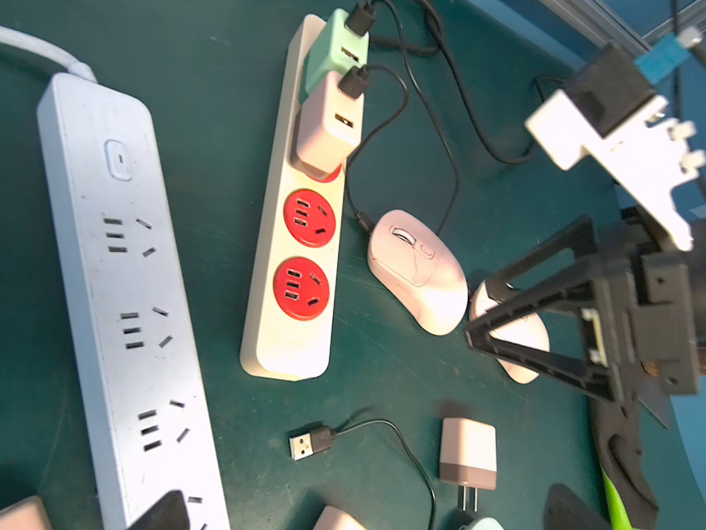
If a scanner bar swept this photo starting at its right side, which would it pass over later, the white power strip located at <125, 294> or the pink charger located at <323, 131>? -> the white power strip
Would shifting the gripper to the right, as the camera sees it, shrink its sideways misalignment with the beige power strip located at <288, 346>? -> no
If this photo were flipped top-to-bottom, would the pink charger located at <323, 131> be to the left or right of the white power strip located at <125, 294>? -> right
